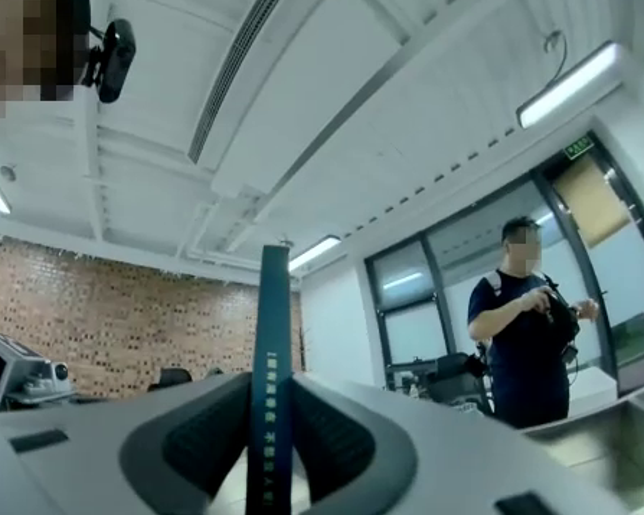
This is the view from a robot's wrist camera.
The depth of pixel (285,82) is 1.07 m.
In terms of distance to the camera, between pixel (208,78) and pixel (386,91) the larger belongs to pixel (386,91).
Relative to pixel (257,143), pixel (208,179) is further back by 0.55 m.
Pixel (386,91) and pixel (208,179) sit about 1.78 m from each other.
The camera's distance to pixel (111,354) comes out to 1.79 m.
Measured from the camera, pixel (172,194) is 1.97 m away.
